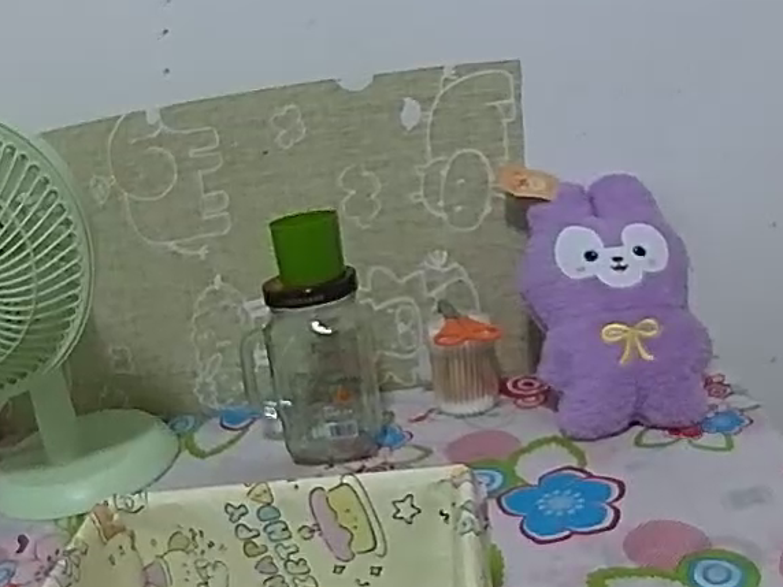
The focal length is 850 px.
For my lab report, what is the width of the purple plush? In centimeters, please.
11.9 cm
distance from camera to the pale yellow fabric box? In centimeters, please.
41.4 cm
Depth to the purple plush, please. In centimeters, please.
64.0 cm
